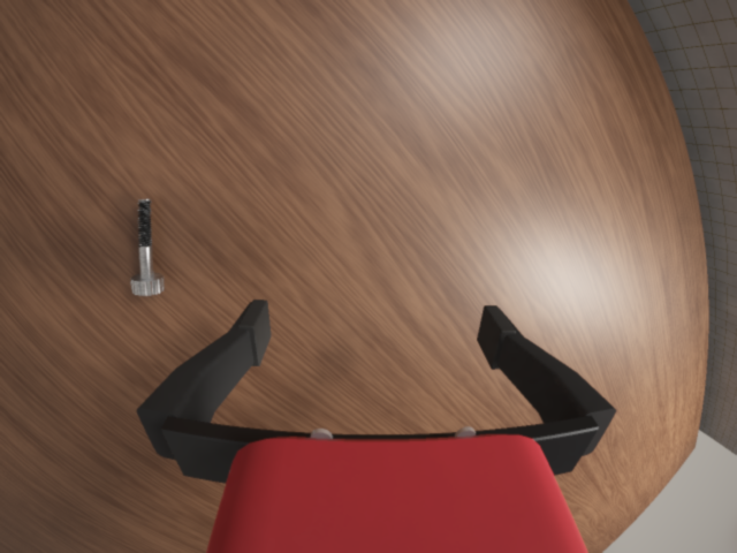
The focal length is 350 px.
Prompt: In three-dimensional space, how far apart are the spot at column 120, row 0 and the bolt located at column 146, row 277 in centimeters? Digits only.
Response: 16.5

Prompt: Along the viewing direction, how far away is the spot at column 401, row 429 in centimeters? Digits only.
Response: 24.8

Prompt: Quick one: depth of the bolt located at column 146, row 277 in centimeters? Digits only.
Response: 15.9

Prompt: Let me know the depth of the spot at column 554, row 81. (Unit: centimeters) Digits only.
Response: 20.5

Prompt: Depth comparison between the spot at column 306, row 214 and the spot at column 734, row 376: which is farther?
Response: spot at column 734, row 376

